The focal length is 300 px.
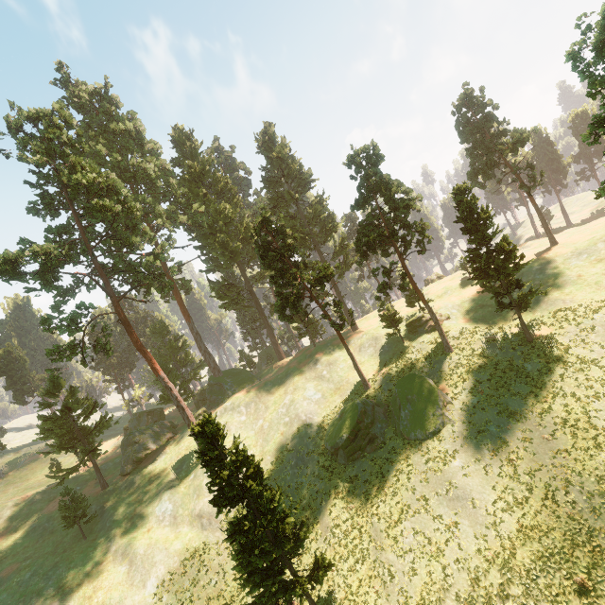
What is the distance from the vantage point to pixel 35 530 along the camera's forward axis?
37.3 m

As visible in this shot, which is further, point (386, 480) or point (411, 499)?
point (386, 480)

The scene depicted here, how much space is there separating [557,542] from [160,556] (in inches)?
1304

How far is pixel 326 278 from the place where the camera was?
3341cm

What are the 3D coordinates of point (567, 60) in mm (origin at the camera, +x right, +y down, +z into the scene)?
(13299, -12114, 15172)

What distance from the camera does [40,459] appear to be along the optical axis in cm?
6225

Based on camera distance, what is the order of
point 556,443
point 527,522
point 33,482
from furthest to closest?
point 33,482 → point 556,443 → point 527,522

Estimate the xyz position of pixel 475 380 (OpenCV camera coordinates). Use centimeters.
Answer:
(1615, 726, 2817)

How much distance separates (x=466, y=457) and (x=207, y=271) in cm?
5174

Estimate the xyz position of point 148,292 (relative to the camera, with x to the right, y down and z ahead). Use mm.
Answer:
(-23026, -1488, 45344)

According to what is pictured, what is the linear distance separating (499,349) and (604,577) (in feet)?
57.2

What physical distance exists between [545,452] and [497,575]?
8.67 meters

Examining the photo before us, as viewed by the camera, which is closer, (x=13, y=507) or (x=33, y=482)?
(x=13, y=507)

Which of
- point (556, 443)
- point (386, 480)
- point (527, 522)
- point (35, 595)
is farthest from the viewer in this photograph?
point (35, 595)

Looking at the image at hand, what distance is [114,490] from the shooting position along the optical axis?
4003 centimetres

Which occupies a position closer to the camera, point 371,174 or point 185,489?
point 371,174

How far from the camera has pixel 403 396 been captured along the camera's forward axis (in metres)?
29.1

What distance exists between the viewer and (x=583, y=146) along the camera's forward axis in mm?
68188

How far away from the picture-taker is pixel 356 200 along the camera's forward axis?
1382 inches

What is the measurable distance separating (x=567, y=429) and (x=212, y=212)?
54.4 m

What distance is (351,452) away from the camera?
96.6 feet

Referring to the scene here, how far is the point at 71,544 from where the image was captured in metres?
34.0

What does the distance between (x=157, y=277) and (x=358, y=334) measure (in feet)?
103
